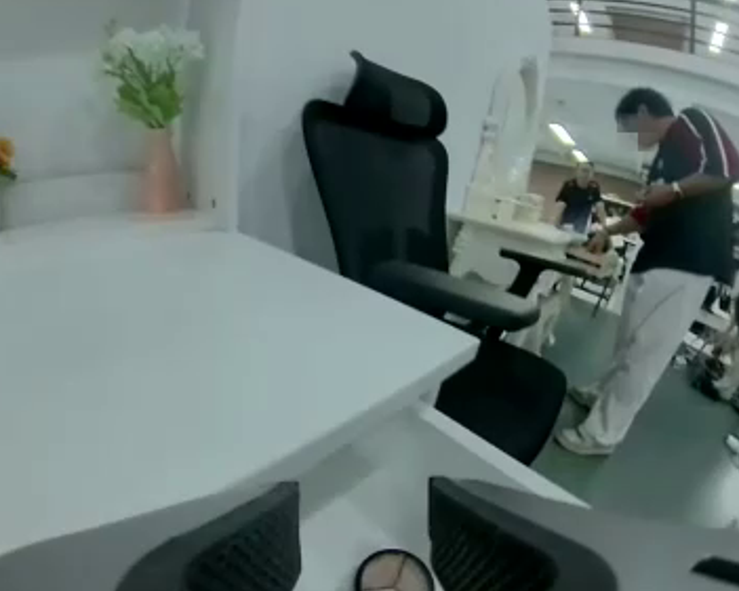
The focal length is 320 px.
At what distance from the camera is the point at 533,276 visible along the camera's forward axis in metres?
0.853

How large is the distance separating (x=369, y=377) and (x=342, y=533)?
0.425ft

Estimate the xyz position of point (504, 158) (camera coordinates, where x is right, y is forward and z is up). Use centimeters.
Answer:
(65.9, 146.1, 68.4)

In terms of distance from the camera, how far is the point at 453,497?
7.5 centimetres

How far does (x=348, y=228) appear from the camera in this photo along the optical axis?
2.302ft

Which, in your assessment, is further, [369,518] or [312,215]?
[312,215]

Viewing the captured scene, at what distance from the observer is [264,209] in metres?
0.718

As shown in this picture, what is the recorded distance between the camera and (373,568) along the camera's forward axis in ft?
0.488

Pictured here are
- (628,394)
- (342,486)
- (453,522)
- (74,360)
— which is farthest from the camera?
(628,394)

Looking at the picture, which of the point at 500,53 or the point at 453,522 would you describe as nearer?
the point at 453,522

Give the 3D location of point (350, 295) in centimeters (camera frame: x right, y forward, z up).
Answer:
(-1.5, 25.6, 0.0)

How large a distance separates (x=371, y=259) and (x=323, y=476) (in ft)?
1.911

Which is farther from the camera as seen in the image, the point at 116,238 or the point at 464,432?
the point at 116,238

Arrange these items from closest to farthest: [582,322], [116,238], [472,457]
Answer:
[472,457], [116,238], [582,322]

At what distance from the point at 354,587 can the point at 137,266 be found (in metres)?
0.316

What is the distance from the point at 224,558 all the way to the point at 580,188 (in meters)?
3.959

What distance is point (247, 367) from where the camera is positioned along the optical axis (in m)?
0.148

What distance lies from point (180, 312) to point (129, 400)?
90 millimetres

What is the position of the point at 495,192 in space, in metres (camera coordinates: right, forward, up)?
(0.611, 1.476, 0.511)

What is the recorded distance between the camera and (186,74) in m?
0.383

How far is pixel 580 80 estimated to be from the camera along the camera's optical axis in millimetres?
3112

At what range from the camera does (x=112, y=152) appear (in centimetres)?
44.4

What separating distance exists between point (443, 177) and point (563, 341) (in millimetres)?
1821
